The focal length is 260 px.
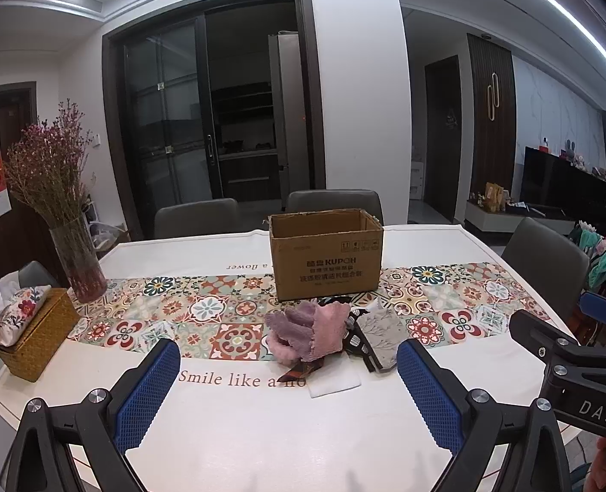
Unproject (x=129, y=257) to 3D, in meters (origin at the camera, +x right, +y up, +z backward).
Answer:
(-0.646, -0.033, -0.831)

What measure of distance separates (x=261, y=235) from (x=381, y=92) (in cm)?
126.0

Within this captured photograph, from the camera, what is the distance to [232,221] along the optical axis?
983mm

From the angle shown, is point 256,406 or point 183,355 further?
point 183,355

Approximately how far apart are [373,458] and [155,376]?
1.059ft

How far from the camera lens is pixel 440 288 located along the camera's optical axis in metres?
0.583

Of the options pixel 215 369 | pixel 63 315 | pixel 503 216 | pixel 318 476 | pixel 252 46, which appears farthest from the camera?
pixel 252 46

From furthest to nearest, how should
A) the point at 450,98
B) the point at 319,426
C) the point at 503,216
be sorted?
1. the point at 450,98
2. the point at 503,216
3. the point at 319,426

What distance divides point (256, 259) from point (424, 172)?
11.911ft

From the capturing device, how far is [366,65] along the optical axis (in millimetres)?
1354

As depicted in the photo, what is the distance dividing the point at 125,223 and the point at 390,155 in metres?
2.034

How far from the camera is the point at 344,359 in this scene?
16.06 inches

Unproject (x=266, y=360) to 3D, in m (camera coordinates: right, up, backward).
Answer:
(-0.062, -0.198, -0.422)

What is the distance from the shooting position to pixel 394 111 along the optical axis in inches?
58.45

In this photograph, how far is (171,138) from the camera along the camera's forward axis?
1629 mm

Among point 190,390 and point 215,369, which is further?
point 215,369

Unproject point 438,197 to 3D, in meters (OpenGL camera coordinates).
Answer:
(1.871, 0.689, -3.266)

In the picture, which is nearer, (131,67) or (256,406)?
(256,406)

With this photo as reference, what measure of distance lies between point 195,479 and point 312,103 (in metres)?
1.746

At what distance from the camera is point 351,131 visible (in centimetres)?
155.4

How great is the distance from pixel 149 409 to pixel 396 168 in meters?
1.820

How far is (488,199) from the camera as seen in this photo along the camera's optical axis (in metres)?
2.214

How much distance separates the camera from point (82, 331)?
0.464 m
